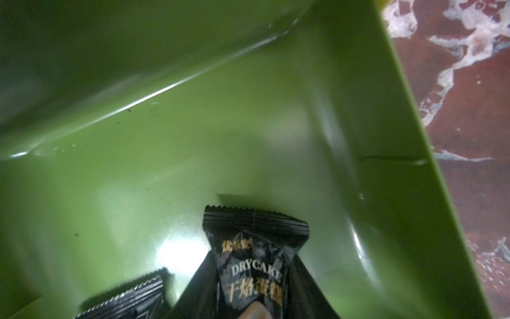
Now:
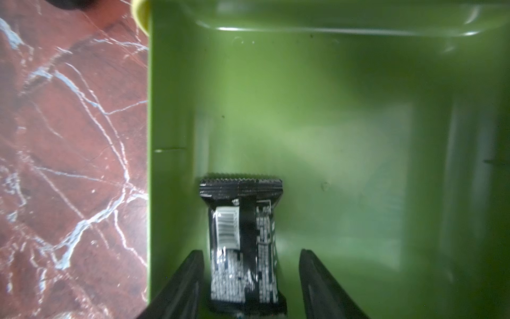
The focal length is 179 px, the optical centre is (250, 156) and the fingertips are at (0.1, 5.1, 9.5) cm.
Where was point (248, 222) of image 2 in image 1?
out of view
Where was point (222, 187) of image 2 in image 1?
[96, 317]
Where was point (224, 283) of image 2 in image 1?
out of view
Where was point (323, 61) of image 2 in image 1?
[153, 129]
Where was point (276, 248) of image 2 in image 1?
out of view
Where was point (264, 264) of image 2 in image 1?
out of view
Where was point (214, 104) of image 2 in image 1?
[61, 227]
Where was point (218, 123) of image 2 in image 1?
[73, 244]
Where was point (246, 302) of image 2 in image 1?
out of view
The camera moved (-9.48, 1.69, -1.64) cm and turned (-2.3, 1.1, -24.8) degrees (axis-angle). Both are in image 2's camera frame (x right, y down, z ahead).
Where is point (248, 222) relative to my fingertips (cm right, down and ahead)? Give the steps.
Same point in image 1: out of view, so can't triangulate
Estimated depth ≈ 11.1 cm
Right of the camera ≈ -0.1 cm
Down from the camera ≈ 3.8 cm
From the fingertips = (right, down, depth) - fingertips = (-0.1, 3.8, 11.1) - (0.1, 5.1, 9.5) = (-0.2, -1.3, 1.6) cm
Between the fingers? no
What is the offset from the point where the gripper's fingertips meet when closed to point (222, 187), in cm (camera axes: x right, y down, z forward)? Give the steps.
Same point in image 1: (96, 317)
Lens distortion: small
Without the rotation = (96, 317) rotated by (2.3, -1.1, 24.8) degrees = (42, 229)
Shift in x = 42 - 222 = -180 px
Pixels from centre = 42 - 250 = -208 px
Depth = (focal length * move right - pixels from centre * move ahead) / shift = (179 * (-9.48) - (-208) * (-1.64)) / (-180) = (-1696.92 - 341.12) / (-180) = -2038.04 / (-180) = 11.3 cm
Right of the camera ≈ -1.8 cm
Down from the camera ≈ 1.8 cm
From the fingertips = (right, down, depth) - fingertips = (-1.8, 1.8, 11.3) - (0.1, 5.1, 9.5) = (-1.9, -3.3, 1.8) cm
Between the fingers? no
